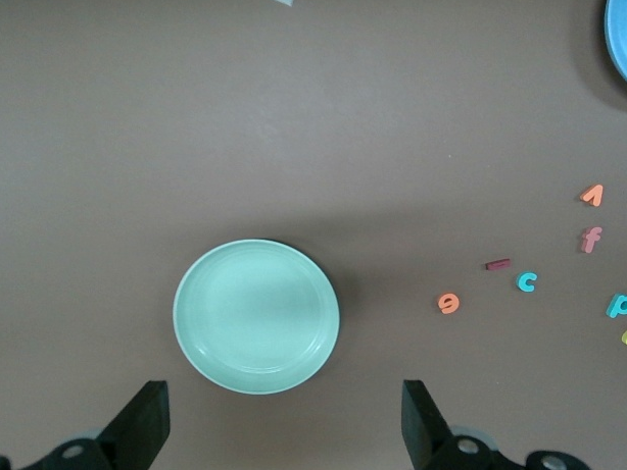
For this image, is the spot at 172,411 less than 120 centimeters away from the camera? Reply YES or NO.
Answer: YES
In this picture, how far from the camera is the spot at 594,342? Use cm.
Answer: 50.9 centimeters
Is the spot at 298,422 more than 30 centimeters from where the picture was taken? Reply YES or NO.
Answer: YES
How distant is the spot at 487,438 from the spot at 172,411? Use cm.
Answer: 42.6 centimeters
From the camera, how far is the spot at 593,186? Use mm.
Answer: 469 millimeters
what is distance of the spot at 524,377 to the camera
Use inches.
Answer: 20.3 inches
